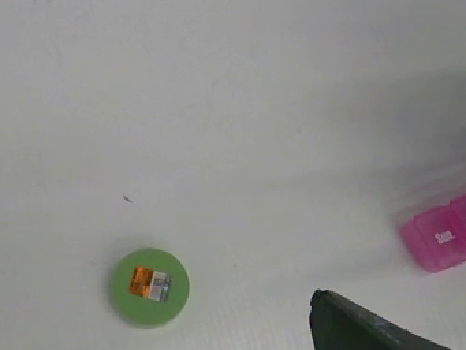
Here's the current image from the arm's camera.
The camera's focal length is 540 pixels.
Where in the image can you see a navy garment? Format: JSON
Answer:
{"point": null}
